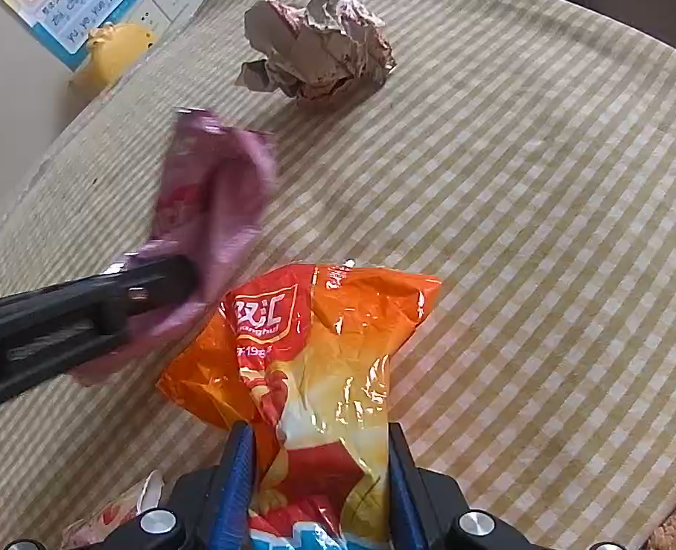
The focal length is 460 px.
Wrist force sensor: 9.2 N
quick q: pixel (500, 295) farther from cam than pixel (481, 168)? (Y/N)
N
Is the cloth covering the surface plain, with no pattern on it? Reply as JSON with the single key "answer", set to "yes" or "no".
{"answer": "no"}
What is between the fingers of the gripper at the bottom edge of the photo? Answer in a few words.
A shiny orange and red packet
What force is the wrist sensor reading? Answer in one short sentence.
The wrist force sensor reads 9.2 N.
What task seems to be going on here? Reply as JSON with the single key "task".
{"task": "picking up wrappers and crumpled items from a checked cloth"}
